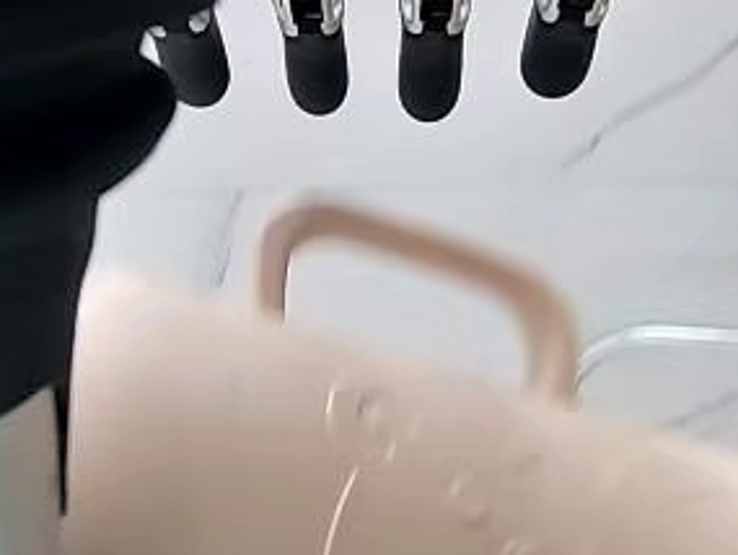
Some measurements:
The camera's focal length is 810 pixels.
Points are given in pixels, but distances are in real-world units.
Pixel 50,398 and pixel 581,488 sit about 3.3 inches from each other.
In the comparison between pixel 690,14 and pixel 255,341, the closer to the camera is pixel 255,341.
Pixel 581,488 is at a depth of 5.1 inches.
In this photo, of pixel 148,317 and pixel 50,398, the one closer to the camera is pixel 50,398.
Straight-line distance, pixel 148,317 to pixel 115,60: 3.2 inches.
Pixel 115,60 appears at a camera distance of 2.5 inches.
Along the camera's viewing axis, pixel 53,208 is 2.4 inches out.
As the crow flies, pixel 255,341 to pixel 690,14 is 27.5 inches.
